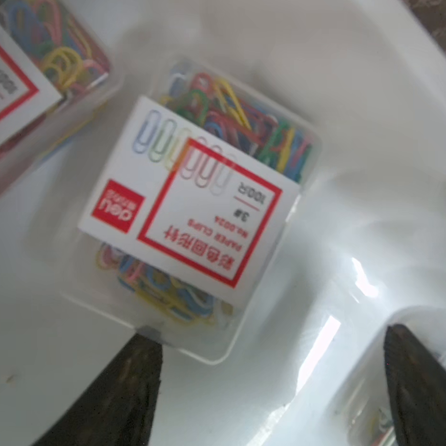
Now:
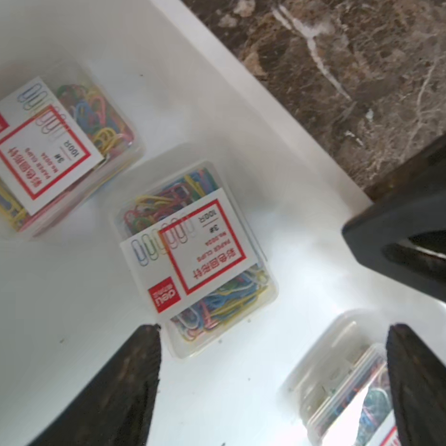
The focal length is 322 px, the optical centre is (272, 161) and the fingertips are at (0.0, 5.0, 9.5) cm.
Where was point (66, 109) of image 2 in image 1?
out of view
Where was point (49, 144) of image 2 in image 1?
out of view
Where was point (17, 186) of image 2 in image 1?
out of view
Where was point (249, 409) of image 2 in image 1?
[283, 444]
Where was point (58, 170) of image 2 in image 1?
out of view
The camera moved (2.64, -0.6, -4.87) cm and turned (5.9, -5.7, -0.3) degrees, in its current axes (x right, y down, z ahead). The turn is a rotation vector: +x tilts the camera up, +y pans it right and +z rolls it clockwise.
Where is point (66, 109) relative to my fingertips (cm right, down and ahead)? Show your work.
Same point in image 1: out of view, so can't triangulate
Depth by eye ≈ 14.4 cm
Right of the camera = (x − centre x) × depth / focal length = (66 − 272) × 14.4 / 322 = -9.2 cm
Down from the camera = (y − centre y) × depth / focal length = (109 − 161) × 14.4 / 322 = -2.3 cm
Offset = (right, down, depth) − fingertips = (-9.2, -2.3, 14.4) − (0.0, 5.0, 9.5) = (-9.2, -7.3, 4.9) cm
Between the fingers? no
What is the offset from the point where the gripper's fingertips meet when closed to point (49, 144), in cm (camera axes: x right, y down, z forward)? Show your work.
Same point in image 1: out of view, so can't triangulate
Depth by eye ≈ 13.8 cm
Right of the camera = (x − centre x) × depth / focal length = (49 − 272) × 13.8 / 322 = -9.6 cm
Down from the camera = (y − centre y) × depth / focal length = (144 − 161) × 13.8 / 322 = -0.7 cm
Offset = (right, down, depth) − fingertips = (-9.6, -0.7, 13.8) − (0.0, 5.0, 9.5) = (-9.6, -5.7, 4.3) cm
Between the fingers? no
